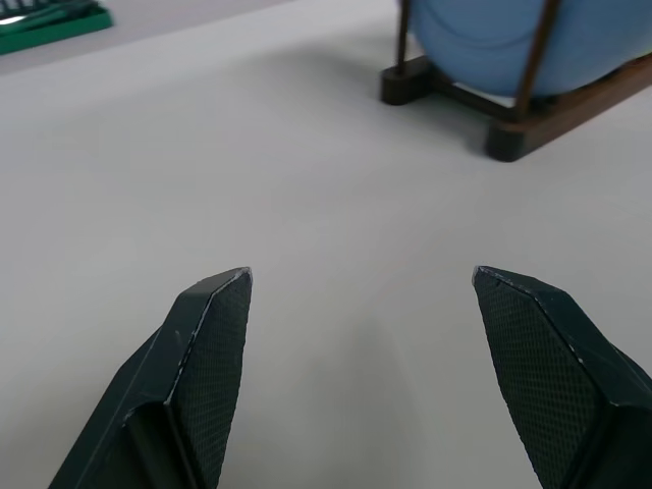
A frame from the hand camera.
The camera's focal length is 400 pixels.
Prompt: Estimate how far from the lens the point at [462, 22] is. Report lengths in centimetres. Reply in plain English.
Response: 23.6 cm from the camera.

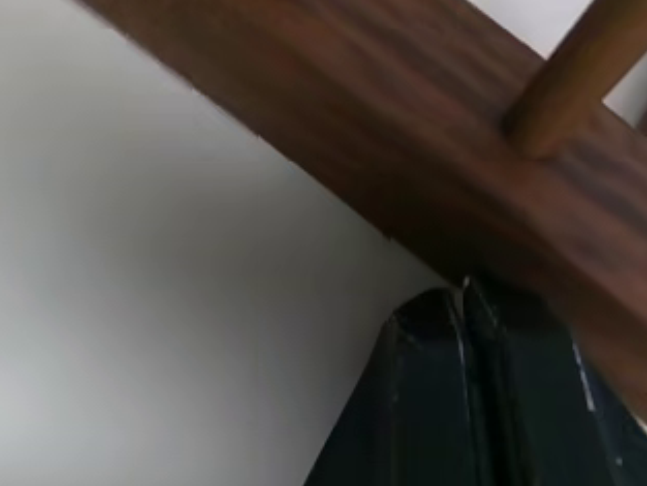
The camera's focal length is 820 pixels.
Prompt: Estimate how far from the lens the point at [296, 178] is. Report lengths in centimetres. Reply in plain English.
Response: 10.9 cm from the camera.

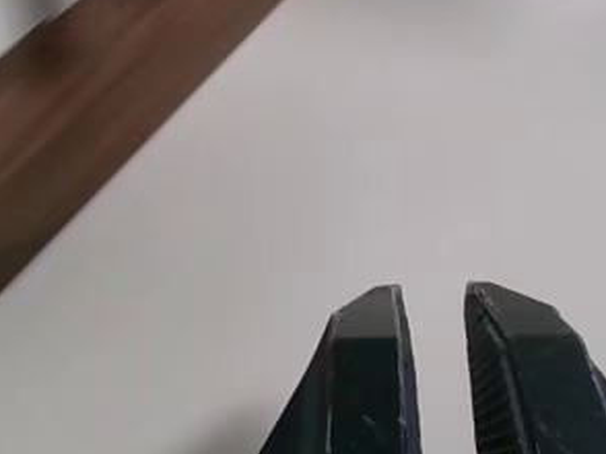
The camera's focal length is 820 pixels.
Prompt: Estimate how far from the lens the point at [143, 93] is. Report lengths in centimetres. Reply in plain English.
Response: 18.5 cm from the camera.

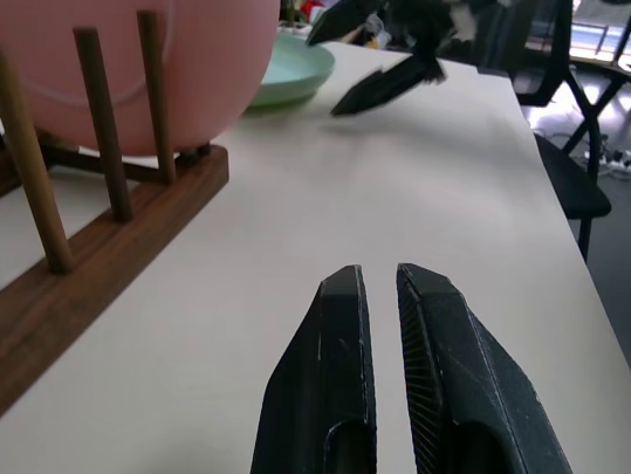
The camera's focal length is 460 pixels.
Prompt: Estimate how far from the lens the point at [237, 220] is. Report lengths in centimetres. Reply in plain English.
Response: 25.0 cm from the camera.

